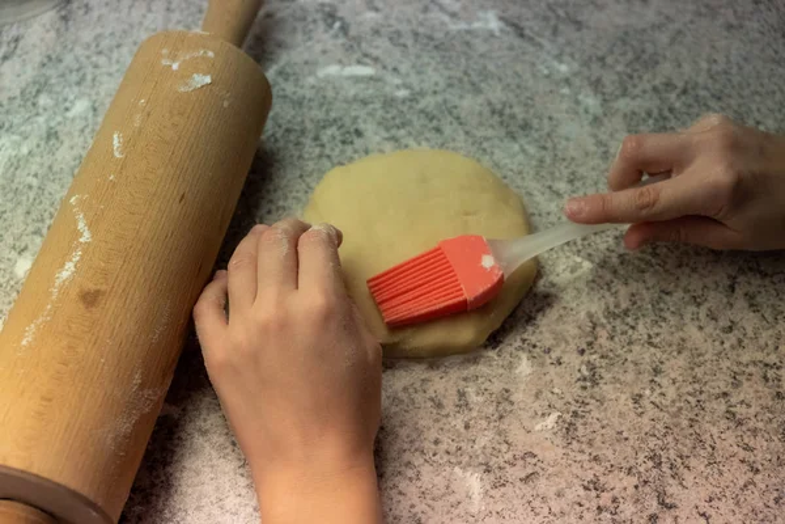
<question>What's the straight distance from the white brush handle seen at (548, 239) over to the pastry brush seen at (462, 273) in millimeters?</question>
<answer>53</answer>
<question>What's the depth to the white brush handle seen at (548, 239) in millimeters?</question>
<answer>575</answer>
<question>Tell me the distance from the viewpoint to the spot at pixel (496, 359). Measure in millimeters.</question>
<answer>573</answer>
<question>Measure the straight-line distance from the spot at pixel (496, 359) to the spot at pixel (560, 326). Measure in millimeters.</question>
<answer>40</answer>
<question>Estimate depth: the pastry brush. Measure in millimeters.</question>
<answer>556</answer>
